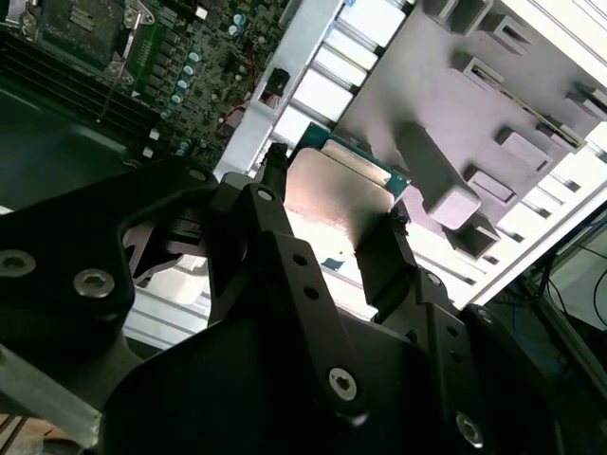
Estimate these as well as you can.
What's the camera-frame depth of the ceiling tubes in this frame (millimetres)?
No ceiling tubes in view.

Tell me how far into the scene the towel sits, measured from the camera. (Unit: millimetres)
No towel in view.

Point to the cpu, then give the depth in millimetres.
<337, 194>, 144mm

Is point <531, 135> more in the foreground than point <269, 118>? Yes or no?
No.

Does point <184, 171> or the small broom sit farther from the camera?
Not found.

